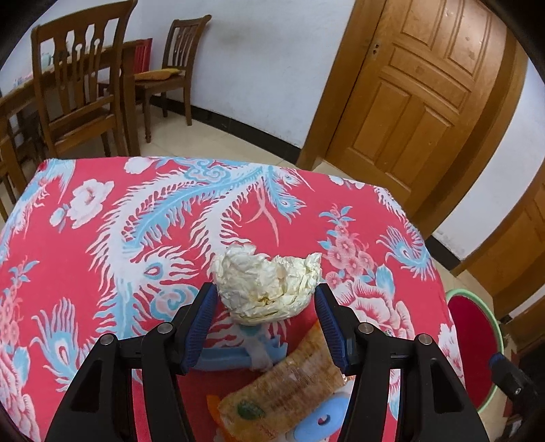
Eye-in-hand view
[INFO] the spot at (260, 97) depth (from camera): 1149 millimetres
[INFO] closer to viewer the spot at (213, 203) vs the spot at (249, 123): the spot at (213, 203)
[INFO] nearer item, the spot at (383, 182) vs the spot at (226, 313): the spot at (226, 313)
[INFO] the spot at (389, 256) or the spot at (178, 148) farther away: the spot at (178, 148)
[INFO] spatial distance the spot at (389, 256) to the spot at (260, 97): 1316 millimetres
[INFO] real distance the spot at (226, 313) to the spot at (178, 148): 1372 millimetres
